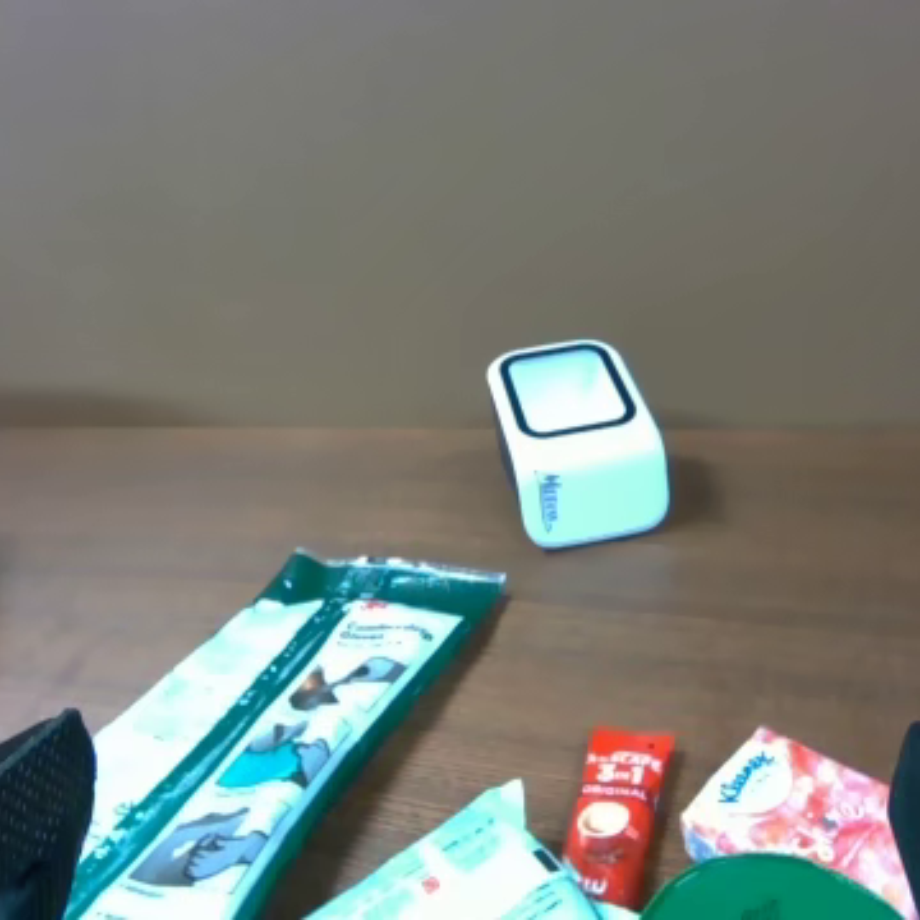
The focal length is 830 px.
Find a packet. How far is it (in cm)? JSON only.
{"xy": [793, 806], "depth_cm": 28.5}
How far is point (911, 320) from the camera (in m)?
0.55
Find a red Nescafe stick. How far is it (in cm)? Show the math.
Location: (612, 829)
Edges: (575, 805), (652, 822)
Span in pixels = sqrt((652 - 575)^2 + (822 - 805)^2) = 79 px
Real span ≈ 2.8 cm
Depth = focal length * real span / span in pixels = 830 * 2.8 / 79 = 29.4 cm
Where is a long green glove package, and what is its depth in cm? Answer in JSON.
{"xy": [249, 737], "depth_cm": 35.4}
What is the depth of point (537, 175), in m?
0.57
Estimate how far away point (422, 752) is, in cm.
35.6
